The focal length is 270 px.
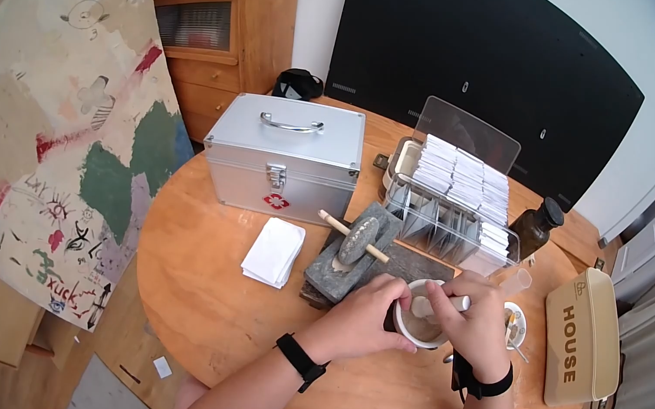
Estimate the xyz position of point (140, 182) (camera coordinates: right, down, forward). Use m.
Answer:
(-0.850, -0.112, 0.995)

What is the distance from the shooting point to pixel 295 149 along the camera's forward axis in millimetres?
371

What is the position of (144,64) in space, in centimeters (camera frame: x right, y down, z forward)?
(-72.1, -57.3, 76.8)

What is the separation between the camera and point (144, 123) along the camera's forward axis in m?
0.908

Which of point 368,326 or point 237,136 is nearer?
point 368,326

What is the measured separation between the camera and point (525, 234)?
425 mm

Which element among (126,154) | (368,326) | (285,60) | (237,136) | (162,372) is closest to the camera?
(368,326)

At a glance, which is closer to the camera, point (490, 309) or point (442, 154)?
point (490, 309)

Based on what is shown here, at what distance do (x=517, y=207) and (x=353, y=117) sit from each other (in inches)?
40.07

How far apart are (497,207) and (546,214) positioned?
107 mm

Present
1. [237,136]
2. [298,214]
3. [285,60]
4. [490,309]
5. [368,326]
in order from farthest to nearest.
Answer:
[285,60] > [298,214] > [237,136] > [368,326] > [490,309]

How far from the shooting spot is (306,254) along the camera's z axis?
1.442 ft

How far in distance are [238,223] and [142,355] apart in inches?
35.92

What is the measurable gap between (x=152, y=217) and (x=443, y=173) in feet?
1.878

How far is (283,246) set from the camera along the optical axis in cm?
39.6

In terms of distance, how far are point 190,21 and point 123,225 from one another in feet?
3.102

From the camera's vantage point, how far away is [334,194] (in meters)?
0.409

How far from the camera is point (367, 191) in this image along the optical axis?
0.567 meters

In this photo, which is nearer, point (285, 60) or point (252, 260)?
point (252, 260)

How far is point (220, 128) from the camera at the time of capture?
0.376 metres

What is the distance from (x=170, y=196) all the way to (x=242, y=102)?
247 mm

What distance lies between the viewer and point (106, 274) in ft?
2.813

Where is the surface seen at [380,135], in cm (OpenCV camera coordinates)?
(20.7, -27.0, 100.8)
